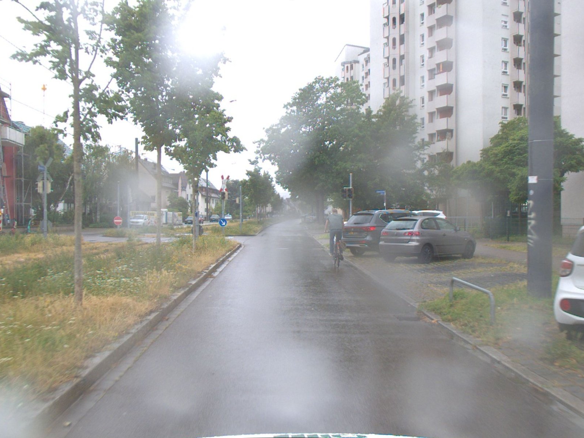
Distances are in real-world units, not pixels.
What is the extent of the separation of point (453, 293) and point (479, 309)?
3.81 feet

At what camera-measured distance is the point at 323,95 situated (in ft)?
205

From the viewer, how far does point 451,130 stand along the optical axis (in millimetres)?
73619

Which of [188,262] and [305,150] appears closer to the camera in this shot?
[188,262]

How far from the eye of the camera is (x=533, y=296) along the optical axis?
10.1m

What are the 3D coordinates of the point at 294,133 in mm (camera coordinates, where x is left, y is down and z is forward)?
(-230, -8511, 61690)

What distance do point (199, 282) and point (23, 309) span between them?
5.50 m

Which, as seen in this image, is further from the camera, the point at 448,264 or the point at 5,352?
the point at 448,264

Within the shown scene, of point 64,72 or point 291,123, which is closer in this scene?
point 64,72

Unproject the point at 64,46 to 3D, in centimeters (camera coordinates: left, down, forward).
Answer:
(312, -225, 803)

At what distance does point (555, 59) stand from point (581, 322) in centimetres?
498

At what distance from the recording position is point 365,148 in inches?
2247

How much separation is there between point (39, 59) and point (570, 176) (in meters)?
26.8

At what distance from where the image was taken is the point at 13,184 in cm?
5023

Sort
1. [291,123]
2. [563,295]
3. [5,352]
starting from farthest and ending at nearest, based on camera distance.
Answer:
[291,123] > [563,295] > [5,352]

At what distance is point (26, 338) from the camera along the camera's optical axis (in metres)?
5.92

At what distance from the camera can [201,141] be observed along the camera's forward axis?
62.5ft

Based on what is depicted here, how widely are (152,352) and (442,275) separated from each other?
9.66 metres

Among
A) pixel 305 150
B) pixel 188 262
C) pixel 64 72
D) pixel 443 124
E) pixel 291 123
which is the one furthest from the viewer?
pixel 443 124

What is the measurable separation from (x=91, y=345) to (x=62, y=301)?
2110 millimetres

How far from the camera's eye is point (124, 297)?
8.26 metres

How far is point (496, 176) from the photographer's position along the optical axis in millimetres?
31385

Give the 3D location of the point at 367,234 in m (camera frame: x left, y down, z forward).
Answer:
(-2.73, 0.55, 21.38)
